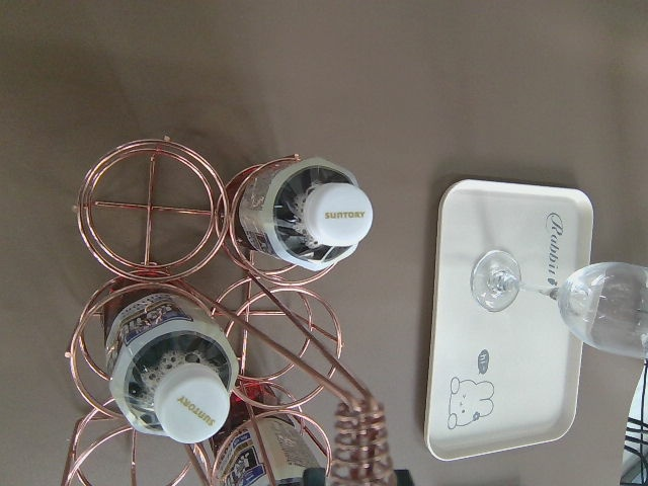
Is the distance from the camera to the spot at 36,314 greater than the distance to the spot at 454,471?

no

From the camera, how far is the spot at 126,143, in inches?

14.8 inches

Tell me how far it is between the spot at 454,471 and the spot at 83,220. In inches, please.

18.3 inches

